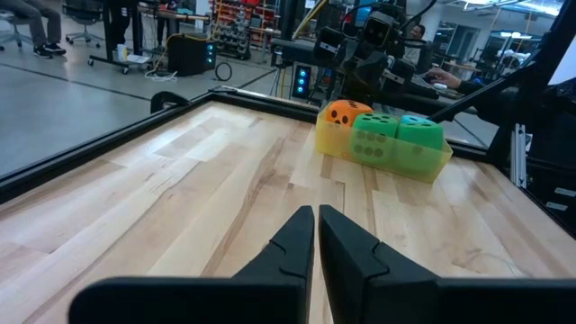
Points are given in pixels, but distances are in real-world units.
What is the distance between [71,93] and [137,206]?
362.0 cm

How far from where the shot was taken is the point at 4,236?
269mm

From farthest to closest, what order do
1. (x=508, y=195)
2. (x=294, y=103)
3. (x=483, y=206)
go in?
(x=294, y=103), (x=508, y=195), (x=483, y=206)

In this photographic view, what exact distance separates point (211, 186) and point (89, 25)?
6.114m

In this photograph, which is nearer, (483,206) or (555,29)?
(483,206)

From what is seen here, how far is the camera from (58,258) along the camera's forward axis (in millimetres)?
258

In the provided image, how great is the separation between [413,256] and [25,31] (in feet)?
19.456

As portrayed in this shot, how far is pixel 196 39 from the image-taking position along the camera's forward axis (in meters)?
4.425

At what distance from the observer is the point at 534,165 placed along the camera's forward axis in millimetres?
687

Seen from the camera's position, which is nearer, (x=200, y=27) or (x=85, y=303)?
(x=85, y=303)

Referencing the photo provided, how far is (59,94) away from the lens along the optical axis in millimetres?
3020

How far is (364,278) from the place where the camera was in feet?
0.198

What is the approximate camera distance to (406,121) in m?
0.566

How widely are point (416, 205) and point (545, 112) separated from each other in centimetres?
57.0

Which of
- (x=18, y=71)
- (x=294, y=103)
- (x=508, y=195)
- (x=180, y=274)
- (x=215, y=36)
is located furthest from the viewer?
(x=215, y=36)

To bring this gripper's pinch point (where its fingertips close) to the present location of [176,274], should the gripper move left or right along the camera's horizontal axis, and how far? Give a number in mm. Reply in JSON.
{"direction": "left", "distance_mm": 115}

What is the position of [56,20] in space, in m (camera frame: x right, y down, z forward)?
(-3.305, -2.042, 4.069)

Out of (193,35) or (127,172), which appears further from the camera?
(193,35)

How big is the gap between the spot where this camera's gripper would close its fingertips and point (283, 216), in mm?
268

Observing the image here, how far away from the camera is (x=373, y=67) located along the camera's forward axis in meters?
0.504

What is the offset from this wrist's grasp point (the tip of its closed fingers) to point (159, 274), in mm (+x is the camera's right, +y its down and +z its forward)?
(-128, 80, 153)

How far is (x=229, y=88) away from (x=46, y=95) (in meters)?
3.131

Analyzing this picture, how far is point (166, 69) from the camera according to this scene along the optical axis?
4544 mm

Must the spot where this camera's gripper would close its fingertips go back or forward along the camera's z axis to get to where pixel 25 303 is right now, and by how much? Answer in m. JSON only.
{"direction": "forward", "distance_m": 0.108}

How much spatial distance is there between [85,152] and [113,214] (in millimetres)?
138

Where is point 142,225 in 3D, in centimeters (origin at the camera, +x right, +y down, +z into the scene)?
(-16.0, 6.5, 31.3)

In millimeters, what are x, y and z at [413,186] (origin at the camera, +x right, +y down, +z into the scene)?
(220, 39, 519)
